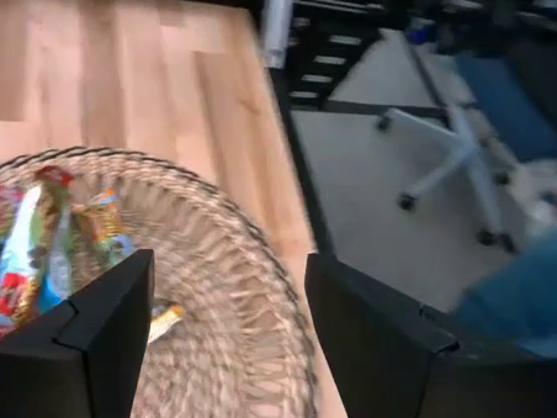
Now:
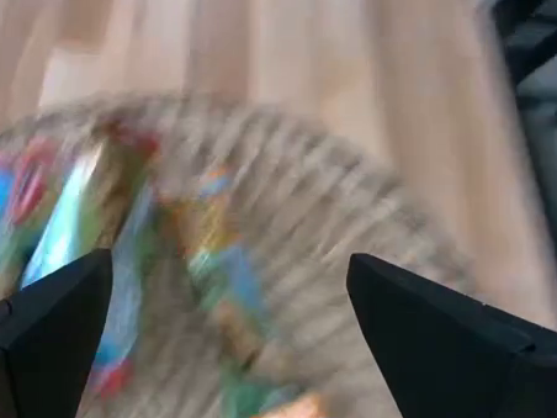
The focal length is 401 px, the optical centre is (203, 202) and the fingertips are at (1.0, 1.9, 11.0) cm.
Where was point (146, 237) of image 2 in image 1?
[70, 234]
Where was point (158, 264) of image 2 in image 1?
[78, 247]
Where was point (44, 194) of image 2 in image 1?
[3, 216]
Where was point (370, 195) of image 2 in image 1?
[205, 193]
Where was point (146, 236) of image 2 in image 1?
[70, 234]
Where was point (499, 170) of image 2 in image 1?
[281, 173]
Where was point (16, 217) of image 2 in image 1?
out of view
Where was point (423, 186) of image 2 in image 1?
[236, 185]
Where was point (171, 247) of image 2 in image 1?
[85, 237]
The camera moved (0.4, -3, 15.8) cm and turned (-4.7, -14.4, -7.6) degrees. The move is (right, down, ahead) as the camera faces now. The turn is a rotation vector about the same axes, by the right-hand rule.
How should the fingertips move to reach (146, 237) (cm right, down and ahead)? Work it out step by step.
Same point in image 1: (70, 234)
Lens distortion: small
Without the rotation = (70, 234) rotated by (4.7, 14.4, 7.6) degrees = (174, 190)
Parallax in y = 190 − 237 = -47 px
Pixels from centre = 190 − 202 = -12 px
Depth = (focal length × move down − pixels from centre × move ahead) ÷ parallax = (401 × (-3) − (-12) × 15.8) ÷ (-47) = (-1203 − (-189.6)) ÷ (-47) = -1013.4 ÷ (-47) = 21.6 cm
Right of the camera = (x − centre x) × depth ÷ focal length = (146 − 203) × 21.6 ÷ 401 = -3.1 cm
Down from the camera = (y − centre y) × depth ÷ focal length = (237 − 202) × 21.6 ÷ 401 = 1.9 cm
From the fingertips = (right, down, depth) − fingertips = (-3.1, 1.9, 21.6) − (1.0, 1.9, 11.0) = (-4.1, 0.0, 10.6) cm
Is that point where the fingertips would close? no
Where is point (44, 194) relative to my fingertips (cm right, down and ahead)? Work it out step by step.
Same point in image 1: (3, 216)
Lens distortion: small
Without the rotation = (3, 216) rotated by (4.7, 14.4, 7.6) degrees = (118, 165)
Parallax in x = 118 − 44 = 74 px
Pixels from centre = 118 − 203 = -85 px
Depth = (focal length × move right − pixels from centre × move ahead) ÷ parallax = (401 × 0.4 − (-85) × 15.8) ÷ 74 = (160.4 − (-1343)) ÷ 74 = 1503.4 ÷ 74 = 20.3 cm
Right of the camera = (x − centre x) × depth ÷ focal length = (44 − 203) × 20.3 ÷ 401 = -8.0 cm
Down from the camera = (y − centre y) × depth ÷ focal length = (194 − 202) × 20.3 ÷ 401 = -0.4 cm
From the fingertips = (right, down, depth) − fingertips = (-8.0, -0.4, 20.3) − (1.0, 1.9, 11.0) = (-9.0, -2.3, 9.3) cm
Is that point where the fingertips would close? no
